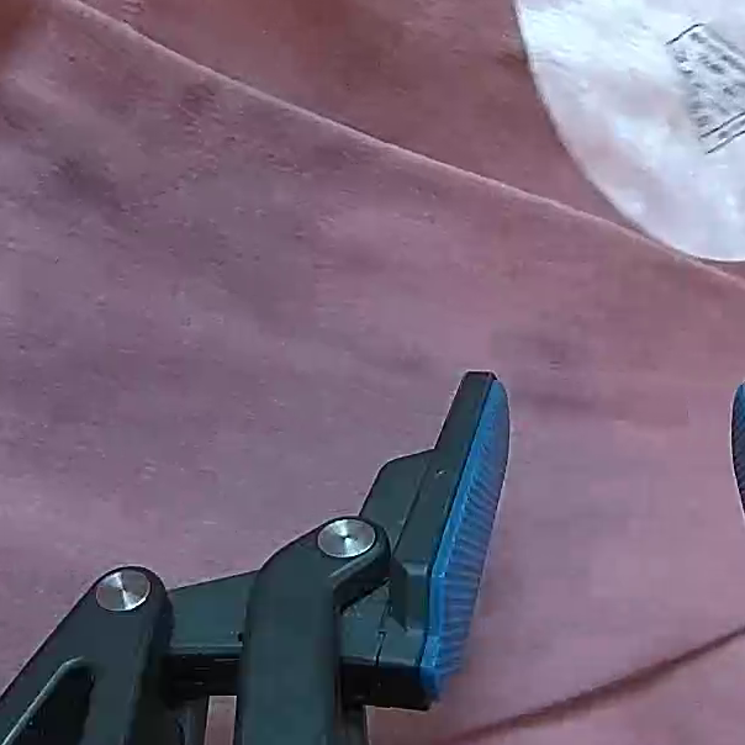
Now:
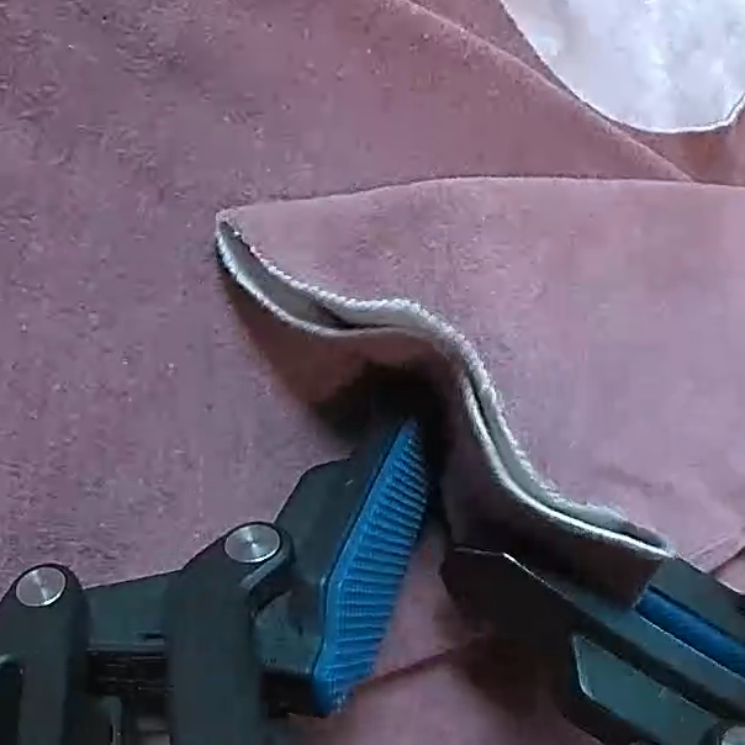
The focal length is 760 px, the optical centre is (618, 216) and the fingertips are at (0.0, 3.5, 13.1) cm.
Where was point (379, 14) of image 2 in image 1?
[501, 205]
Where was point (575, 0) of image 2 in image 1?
[652, 167]
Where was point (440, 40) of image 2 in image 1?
[551, 217]
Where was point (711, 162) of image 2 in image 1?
out of view
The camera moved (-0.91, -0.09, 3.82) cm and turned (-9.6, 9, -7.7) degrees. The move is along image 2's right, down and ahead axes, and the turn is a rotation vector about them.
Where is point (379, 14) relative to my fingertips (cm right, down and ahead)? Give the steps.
Match in image 1: (501, 205)
Lens distortion: too large to triangulate
Depth ≈ 12.5 cm
Right of the camera ≈ -4.2 cm
Down from the camera ≈ -3.5 cm
Offset = (right, down, depth) - fingertips = (-4.2, -3.5, 12.5) - (0.0, 3.5, 13.1) = (-4.2, -7.0, -0.6) cm
Between the fingers? no
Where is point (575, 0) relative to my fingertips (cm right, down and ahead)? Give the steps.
Match in image 1: (652, 167)
Lens distortion: too large to triangulate
Depth ≈ 16.4 cm
Right of the camera ≈ -1.0 cm
Down from the camera ≈ -4.8 cm
Offset = (right, down, depth) - fingertips = (-1.0, -4.8, 16.4) - (0.0, 3.5, 13.1) = (-1.0, -8.3, 3.3) cm
Between the fingers? no
